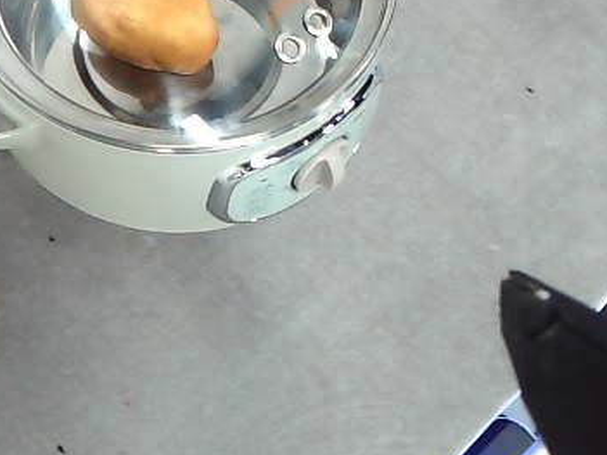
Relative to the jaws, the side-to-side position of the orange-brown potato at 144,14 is 54 millimetres left.
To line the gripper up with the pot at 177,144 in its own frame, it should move 30 millimetres left and 60 millimetres down.
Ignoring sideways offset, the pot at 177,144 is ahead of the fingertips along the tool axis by 235 millimetres.
